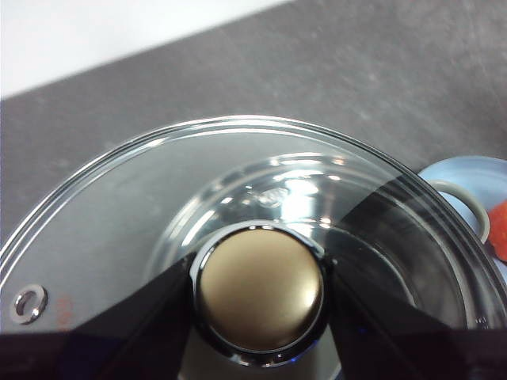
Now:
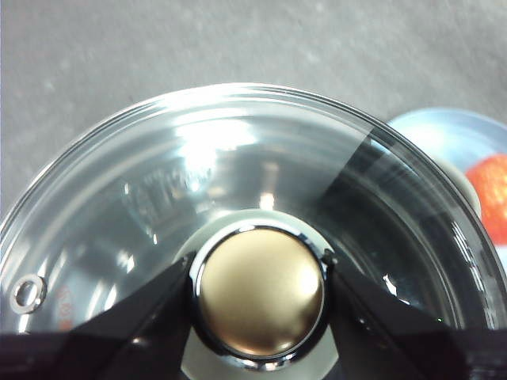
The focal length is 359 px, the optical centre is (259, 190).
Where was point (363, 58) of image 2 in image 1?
[408, 116]
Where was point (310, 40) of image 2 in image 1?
[363, 103]
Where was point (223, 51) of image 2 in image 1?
[294, 112]
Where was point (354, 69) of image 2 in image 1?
[400, 125]
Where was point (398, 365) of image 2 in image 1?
on the gripper
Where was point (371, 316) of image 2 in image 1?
on the gripper
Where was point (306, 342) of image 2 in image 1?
moved
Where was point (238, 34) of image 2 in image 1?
[305, 99]
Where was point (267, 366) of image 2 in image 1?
moved
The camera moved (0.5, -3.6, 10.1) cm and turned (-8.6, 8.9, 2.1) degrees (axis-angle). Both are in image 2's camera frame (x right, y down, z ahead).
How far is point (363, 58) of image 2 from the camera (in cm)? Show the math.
In image 1: (408, 116)
Lens distortion: small
With the camera's turn undone = (408, 116) rotated by (8.6, -8.9, -2.1) degrees = (347, 58)
Shift in x = 347 - 363 = -16 px
Pixels from centre = 347 - 259 = 88 px
Depth = (focal length · move right - pixels from centre · move ahead) / shift = (359 · 0.5 - 88 · 10.1) / (-16) = (179.5 - 888.8) / (-16) = -709.3 / (-16) = 44.3 cm
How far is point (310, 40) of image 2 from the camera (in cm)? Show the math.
In image 1: (363, 103)
Lens distortion: small
With the camera's turn undone = (363, 103) rotated by (8.6, -8.9, -2.1) degrees = (304, 44)
Shift in x = 304 - 310 = -6 px, too small to triangulate
Depth by eye ≈ 44.4 cm
